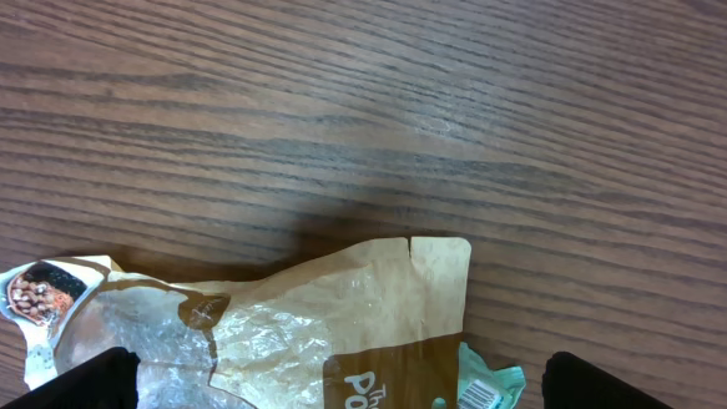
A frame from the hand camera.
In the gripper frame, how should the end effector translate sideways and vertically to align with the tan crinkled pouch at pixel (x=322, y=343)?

The sideways and vertical offset from the gripper's axis to the tan crinkled pouch at pixel (x=322, y=343) is 0.011m left and 0.036m down.

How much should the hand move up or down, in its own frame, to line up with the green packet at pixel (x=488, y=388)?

For the arm to point straight at the green packet at pixel (x=488, y=388), its up/down shift in gripper coordinates is 0.076m down.

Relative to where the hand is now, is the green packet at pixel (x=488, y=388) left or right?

I'd say right.

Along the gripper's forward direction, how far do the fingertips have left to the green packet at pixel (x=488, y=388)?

Roughly 0.066m ahead of the tips.

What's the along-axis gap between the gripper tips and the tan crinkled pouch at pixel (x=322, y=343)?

The tan crinkled pouch at pixel (x=322, y=343) is 0.050m ahead.

